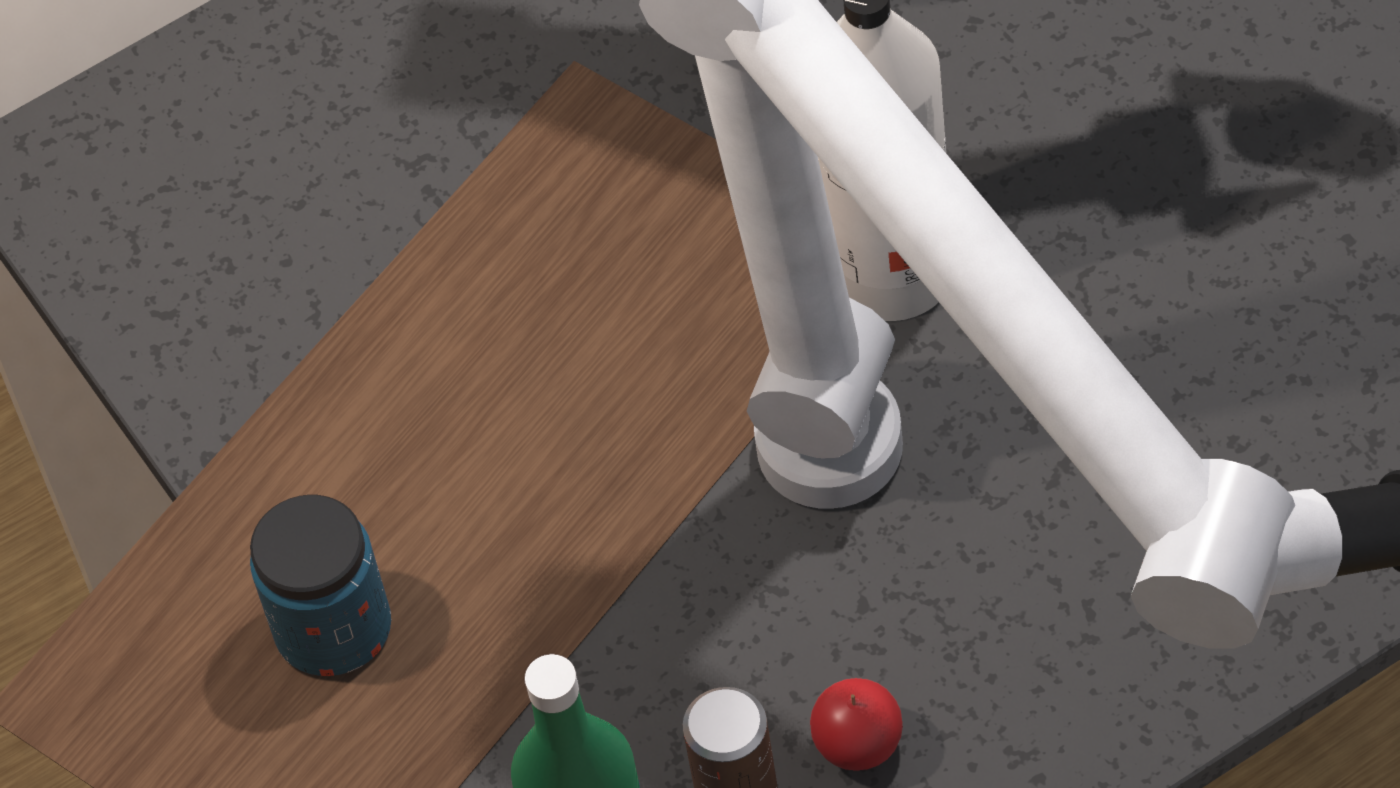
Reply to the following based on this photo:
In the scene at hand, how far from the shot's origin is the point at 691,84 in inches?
126.93

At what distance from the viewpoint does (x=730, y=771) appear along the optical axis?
278.3cm

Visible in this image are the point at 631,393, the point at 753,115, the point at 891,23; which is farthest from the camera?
the point at 631,393

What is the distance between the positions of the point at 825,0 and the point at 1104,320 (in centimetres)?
35.0

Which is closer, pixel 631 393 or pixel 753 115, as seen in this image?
pixel 753 115

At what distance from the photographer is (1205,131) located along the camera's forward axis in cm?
316.0

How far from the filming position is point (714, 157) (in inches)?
125.39

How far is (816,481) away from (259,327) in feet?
1.418

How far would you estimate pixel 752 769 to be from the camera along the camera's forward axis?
279.1cm

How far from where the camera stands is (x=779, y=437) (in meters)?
2.968

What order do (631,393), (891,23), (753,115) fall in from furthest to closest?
(631,393), (891,23), (753,115)

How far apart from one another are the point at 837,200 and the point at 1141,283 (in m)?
0.243

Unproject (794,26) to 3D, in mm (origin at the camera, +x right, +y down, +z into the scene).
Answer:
(55, -214, 2582)

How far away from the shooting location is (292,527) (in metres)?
2.911

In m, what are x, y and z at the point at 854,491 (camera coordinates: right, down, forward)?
(0.104, 0.066, 2.998)

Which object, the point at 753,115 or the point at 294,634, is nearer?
the point at 753,115

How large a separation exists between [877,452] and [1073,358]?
0.446 m

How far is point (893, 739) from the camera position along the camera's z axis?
113.27 inches

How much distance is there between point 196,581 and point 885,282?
0.514 m

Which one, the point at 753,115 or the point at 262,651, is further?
the point at 262,651

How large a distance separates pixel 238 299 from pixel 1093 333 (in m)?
0.799

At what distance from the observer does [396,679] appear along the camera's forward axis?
2974 millimetres

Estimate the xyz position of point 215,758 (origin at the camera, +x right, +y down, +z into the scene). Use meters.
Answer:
(-0.322, 0.242, 2.953)
